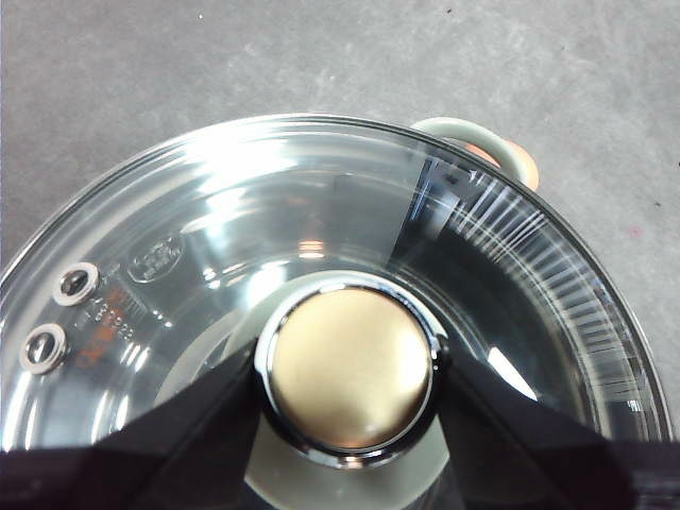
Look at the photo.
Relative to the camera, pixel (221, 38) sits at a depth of 419 millimetres.
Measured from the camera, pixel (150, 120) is 374 millimetres away.
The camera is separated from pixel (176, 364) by 205 millimetres.
